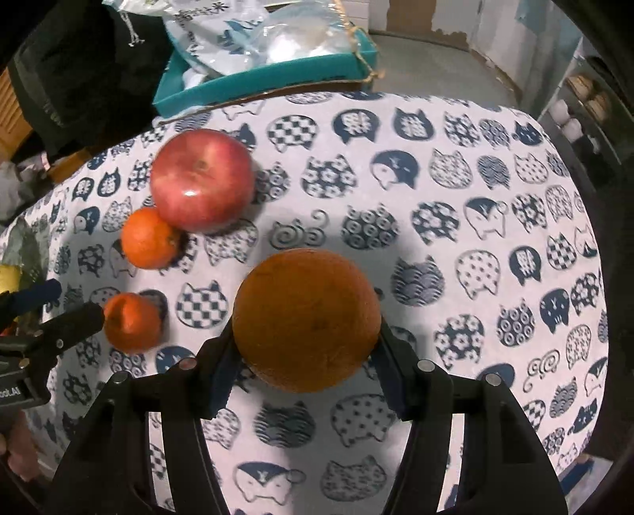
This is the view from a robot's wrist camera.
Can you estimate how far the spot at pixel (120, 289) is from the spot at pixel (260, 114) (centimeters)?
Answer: I get 19.6 centimeters.
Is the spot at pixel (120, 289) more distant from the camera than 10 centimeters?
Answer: Yes
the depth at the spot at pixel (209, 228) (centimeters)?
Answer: Roughly 14.1 centimeters.
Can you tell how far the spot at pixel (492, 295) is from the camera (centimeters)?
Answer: Around 14.1 centimeters.
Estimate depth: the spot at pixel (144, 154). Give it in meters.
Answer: The spot at pixel (144, 154) sits about 0.193 meters away.
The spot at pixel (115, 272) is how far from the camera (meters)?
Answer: 0.168 meters or so.
